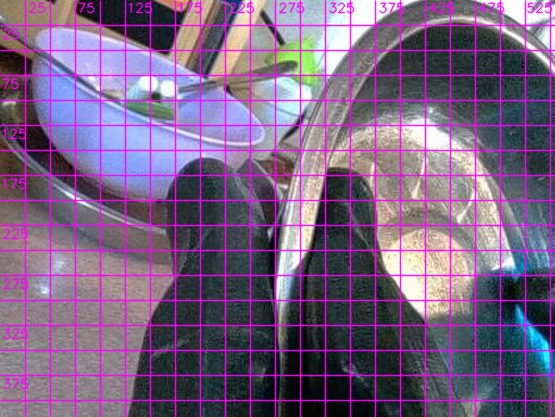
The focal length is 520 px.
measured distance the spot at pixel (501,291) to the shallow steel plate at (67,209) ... 0.181 m
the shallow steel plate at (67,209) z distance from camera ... 0.229 m
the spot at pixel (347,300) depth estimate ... 0.065 m
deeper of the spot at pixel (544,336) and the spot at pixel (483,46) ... the spot at pixel (544,336)
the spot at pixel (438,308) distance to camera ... 0.155 m
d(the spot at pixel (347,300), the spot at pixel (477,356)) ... 0.116 m
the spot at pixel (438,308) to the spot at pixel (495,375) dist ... 0.031 m
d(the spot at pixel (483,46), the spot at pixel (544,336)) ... 0.096 m
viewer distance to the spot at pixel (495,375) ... 0.165 m
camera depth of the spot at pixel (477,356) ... 0.163 m
